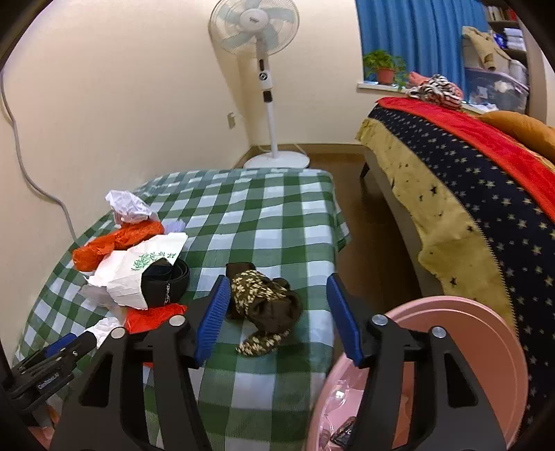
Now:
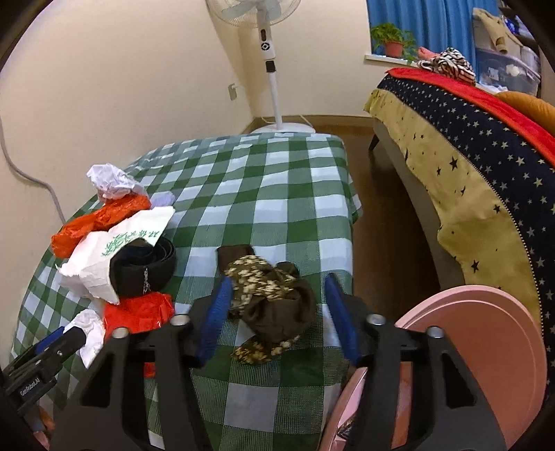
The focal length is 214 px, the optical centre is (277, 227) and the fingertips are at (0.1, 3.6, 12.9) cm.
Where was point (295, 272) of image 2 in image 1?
[286, 285]
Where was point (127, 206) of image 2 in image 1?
[144, 230]
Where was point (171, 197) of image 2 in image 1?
[182, 224]
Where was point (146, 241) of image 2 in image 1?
[167, 261]
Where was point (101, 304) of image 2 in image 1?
[122, 312]
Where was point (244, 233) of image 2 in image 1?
[246, 256]
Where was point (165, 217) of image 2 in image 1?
[180, 242]
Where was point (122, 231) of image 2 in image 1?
[142, 251]
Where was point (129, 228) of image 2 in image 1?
[148, 249]
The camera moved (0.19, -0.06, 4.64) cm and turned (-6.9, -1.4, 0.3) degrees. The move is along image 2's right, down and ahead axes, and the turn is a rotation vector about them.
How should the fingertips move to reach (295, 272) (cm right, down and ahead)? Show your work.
Same point in image 1: (286, 285)
Lens distortion: too large to triangulate
Depth by eye ≈ 14.1 cm
Right of the camera = (x - centre x) × depth / focal length = (295 - 277) × 14.1 / 214 = 1.2 cm
Down from the camera = (y - centre y) × depth / focal length = (272 - 227) × 14.1 / 214 = 3.0 cm
From the fingertips = (right, down, depth) - fingertips = (1.2, 3.0, 14.1) - (0.1, 3.6, 12.9) = (1.1, -0.6, 1.2) cm
Would the fingertips close on that exact spot? maybe
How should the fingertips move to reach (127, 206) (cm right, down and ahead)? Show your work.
Same point in image 1: (144, 230)
Lens distortion: too large to triangulate
Depth by eye ≈ 19.5 cm
Right of the camera ≈ -16.7 cm
Down from the camera ≈ -2.4 cm
From the fingertips = (right, down, depth) - fingertips = (-16.7, -2.4, 19.5) - (0.1, 3.6, 12.9) = (-16.8, -6.0, 6.6) cm
Would the fingertips close on that exact spot? no
